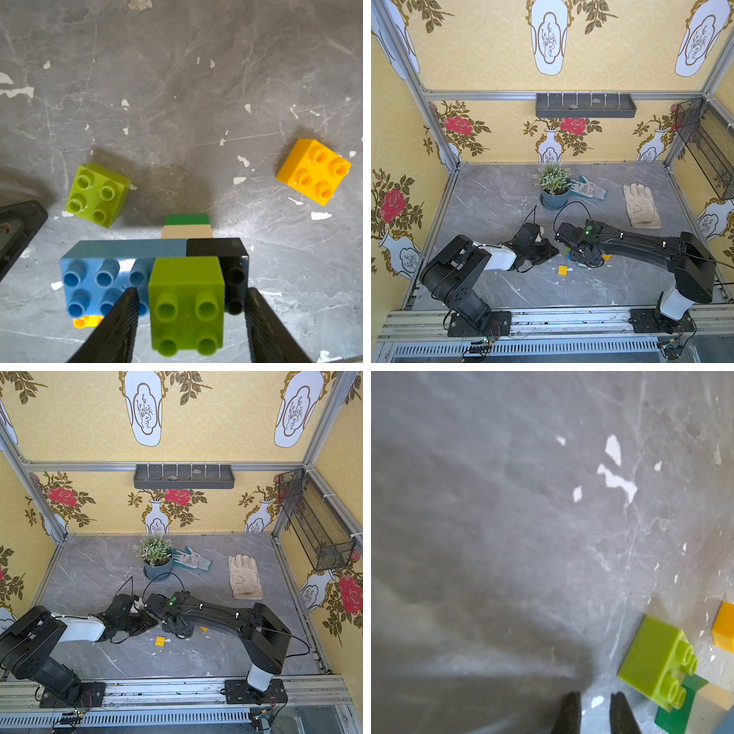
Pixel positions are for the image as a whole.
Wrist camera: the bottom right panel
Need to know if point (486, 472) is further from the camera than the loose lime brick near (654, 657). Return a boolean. False
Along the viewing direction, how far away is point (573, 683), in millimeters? About 92 mm
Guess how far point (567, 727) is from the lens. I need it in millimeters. About 73 mm
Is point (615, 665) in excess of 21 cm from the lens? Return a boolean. False
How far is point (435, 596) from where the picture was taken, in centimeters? About 5.7 cm
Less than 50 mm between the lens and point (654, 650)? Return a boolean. False
